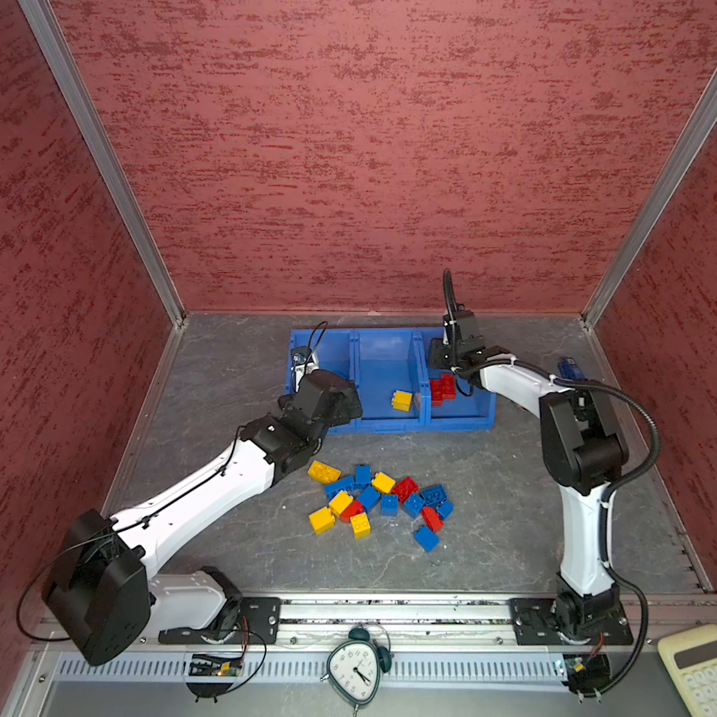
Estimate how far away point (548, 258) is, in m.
1.117
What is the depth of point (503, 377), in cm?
71.0
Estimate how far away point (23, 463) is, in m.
0.712
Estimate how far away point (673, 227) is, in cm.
94.8
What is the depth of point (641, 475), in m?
0.530
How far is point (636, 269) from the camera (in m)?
1.074
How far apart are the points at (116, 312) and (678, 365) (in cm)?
124.8
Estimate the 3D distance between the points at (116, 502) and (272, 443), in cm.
59.7
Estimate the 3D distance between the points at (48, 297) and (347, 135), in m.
0.637
